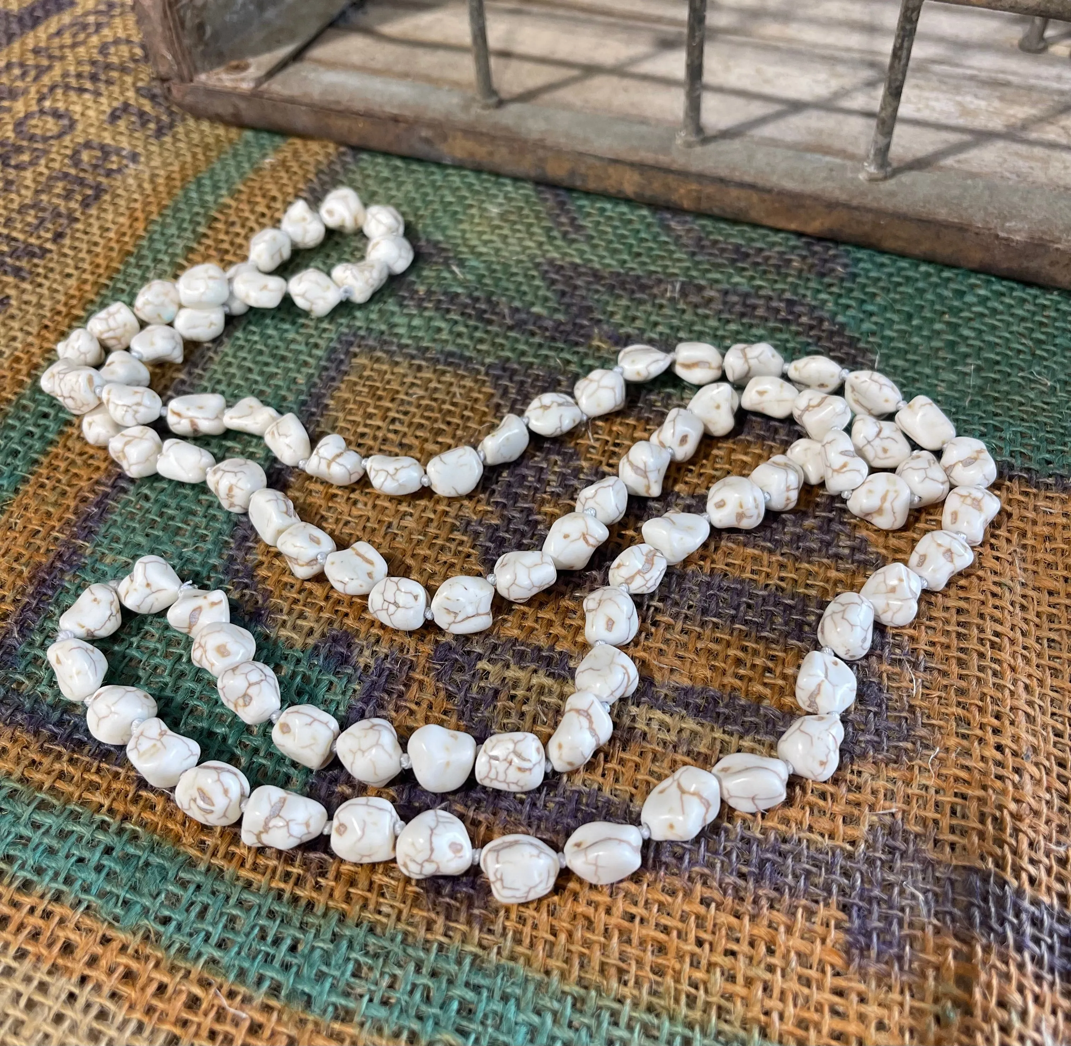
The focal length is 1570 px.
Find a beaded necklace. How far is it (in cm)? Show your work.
Pixel: (510, 579)
Edges: (92, 586), (966, 566)
Apparent size = sqrt((966 - 92)^2 + (586 - 566)^2) = 874 px
True size ≈ 14.3 cm
Distance = focal length * true size / apparent size = 1570 * 14.3 / 874 = 25.7 cm
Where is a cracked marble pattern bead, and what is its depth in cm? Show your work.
Pixel: (681, 804)
Edges: (648, 829), (717, 778)
Apparent size = sqrt((717 - 648)^2 + (829 - 778)^2) = 86 px
True size ≈ 1.3 cm
Distance = focal length * true size / apparent size = 1570 * 1.3 / 86 = 23.7 cm
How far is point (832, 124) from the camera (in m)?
0.300
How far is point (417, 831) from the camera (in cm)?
22.9
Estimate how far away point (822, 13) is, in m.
0.328
